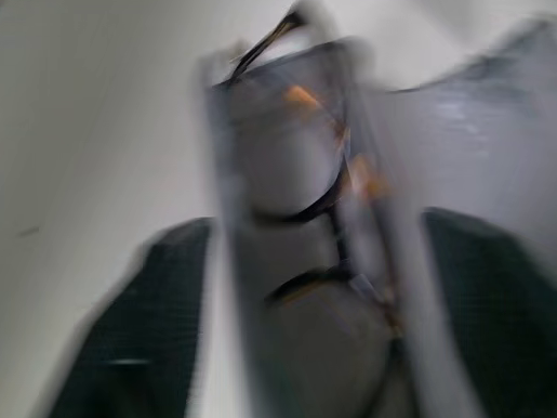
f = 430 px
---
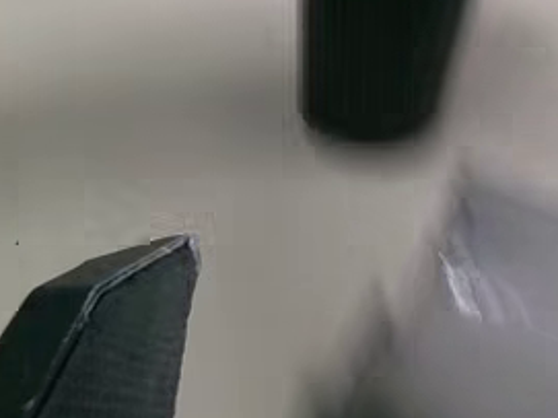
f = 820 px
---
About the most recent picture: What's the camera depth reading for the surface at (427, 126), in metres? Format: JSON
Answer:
{"answer_m": 0.322}
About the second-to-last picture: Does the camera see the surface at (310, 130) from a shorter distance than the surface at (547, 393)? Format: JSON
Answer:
{"answer": false}
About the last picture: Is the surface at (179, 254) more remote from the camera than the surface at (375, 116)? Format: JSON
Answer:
{"answer": false}
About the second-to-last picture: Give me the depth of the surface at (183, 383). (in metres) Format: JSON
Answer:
{"answer_m": 0.071}
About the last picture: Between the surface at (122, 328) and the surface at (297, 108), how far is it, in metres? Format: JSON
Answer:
{"answer_m": 0.274}
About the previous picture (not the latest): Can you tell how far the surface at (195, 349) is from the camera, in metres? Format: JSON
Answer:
{"answer_m": 0.077}
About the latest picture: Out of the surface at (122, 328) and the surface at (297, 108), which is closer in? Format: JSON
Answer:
{"answer": "surface at (122, 328)"}
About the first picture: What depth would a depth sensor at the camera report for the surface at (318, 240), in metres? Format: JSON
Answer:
{"answer_m": 0.131}
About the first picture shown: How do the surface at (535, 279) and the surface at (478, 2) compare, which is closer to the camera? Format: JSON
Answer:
{"answer": "surface at (535, 279)"}
